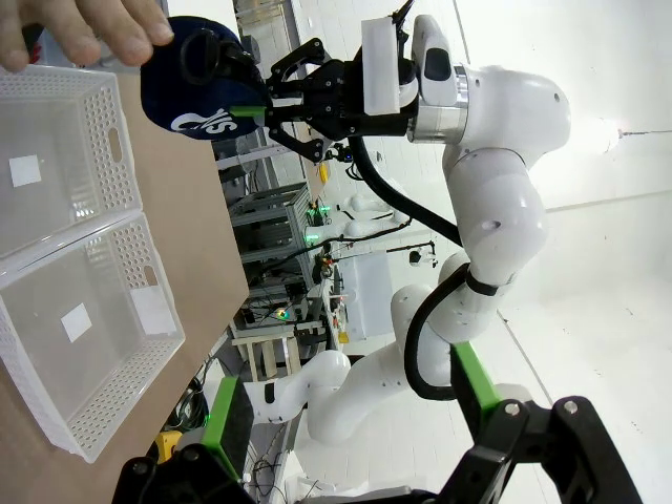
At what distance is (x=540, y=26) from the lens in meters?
2.802

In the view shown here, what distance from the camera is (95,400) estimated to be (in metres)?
0.413

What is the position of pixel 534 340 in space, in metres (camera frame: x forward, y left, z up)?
(2.981, -1.821, -0.709)

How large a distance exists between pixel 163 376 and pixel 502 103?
63.6 centimetres

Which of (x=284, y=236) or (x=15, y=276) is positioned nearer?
(x=15, y=276)

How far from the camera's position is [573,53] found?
2.813 meters

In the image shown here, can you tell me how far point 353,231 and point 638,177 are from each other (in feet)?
10.786

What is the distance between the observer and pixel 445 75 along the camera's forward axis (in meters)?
0.309

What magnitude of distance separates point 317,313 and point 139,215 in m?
1.842

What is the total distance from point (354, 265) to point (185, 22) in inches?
75.02

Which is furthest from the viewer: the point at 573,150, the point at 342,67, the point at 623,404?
the point at 573,150

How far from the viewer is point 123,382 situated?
45.4cm

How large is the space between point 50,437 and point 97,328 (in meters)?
0.216

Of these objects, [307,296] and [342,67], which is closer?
[342,67]

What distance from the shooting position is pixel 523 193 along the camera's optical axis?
343mm

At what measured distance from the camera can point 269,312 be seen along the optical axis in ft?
7.574

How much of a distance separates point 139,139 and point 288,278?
1.736m

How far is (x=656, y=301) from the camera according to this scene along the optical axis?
2812 mm

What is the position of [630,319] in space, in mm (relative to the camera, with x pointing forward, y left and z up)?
(2759, -2839, -558)

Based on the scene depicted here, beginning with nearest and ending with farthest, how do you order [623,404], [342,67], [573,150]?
[342,67], [623,404], [573,150]

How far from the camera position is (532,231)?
0.342 m

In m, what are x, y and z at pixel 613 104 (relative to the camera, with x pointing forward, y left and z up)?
(2.882, -2.914, 1.593)
